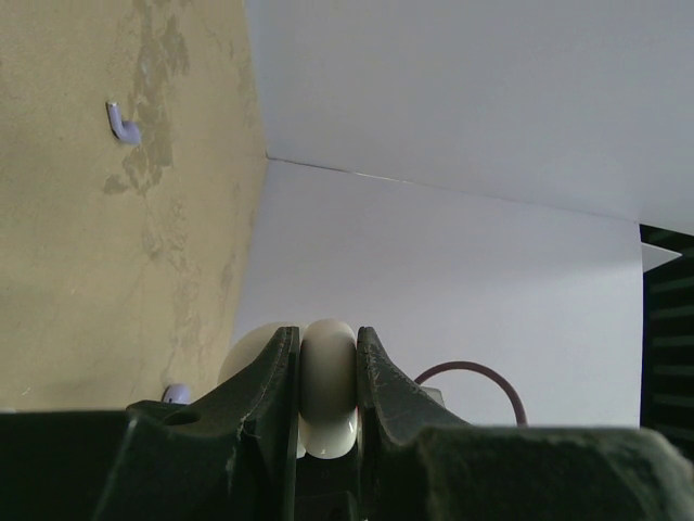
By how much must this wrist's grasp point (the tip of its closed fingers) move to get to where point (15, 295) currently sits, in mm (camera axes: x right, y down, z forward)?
(-158, -9, 58)

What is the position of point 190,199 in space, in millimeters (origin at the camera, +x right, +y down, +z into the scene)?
(-173, -69, 448)

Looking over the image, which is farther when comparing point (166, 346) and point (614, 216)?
point (614, 216)

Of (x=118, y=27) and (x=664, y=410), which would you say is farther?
(x=664, y=410)

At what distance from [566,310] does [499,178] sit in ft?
1.12

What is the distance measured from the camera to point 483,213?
3.248 ft

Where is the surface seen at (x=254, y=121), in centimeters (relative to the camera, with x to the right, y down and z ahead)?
(-16.7, -24.3, 71.4)

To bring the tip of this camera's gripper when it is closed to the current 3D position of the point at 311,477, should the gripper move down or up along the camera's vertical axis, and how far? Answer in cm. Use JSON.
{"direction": "down", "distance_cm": 9.7}

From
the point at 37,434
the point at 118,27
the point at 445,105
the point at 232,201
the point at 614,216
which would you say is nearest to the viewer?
the point at 37,434

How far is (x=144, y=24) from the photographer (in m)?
0.29

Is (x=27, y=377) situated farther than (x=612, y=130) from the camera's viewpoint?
No

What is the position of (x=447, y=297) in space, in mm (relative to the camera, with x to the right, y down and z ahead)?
(208, 74, 925)

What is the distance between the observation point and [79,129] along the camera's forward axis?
236mm

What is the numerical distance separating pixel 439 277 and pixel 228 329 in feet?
1.51

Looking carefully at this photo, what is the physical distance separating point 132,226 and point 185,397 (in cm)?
24.1

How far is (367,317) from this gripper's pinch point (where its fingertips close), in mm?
747

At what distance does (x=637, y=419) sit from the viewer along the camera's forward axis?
92.8 centimetres

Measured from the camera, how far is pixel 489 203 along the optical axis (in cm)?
99.8

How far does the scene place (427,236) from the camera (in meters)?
0.96

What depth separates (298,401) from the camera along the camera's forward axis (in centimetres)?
9.7

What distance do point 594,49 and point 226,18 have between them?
0.48 m

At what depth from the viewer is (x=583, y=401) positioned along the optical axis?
91.6 cm

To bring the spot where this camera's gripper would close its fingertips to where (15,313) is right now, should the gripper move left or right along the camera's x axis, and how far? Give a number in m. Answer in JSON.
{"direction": "left", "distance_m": 0.160}

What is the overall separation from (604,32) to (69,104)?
24.23 inches

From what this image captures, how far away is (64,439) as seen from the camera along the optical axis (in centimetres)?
3.2

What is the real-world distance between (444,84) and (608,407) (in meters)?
0.78

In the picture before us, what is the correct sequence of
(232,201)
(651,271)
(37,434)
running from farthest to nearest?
(651,271) > (232,201) > (37,434)
